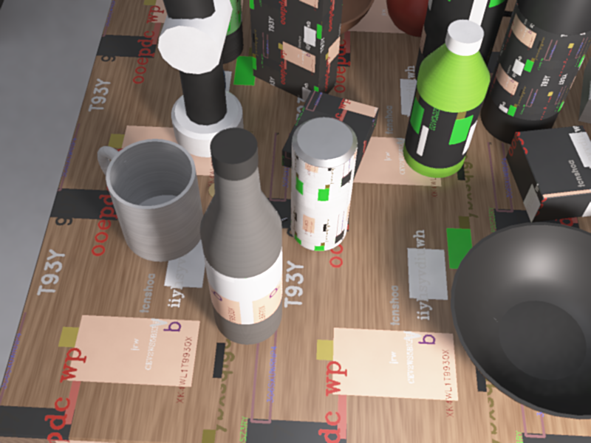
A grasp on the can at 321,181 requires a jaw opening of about five centimetres.
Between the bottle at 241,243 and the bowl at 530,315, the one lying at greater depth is the bowl.
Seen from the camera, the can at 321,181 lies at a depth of sixty centimetres.
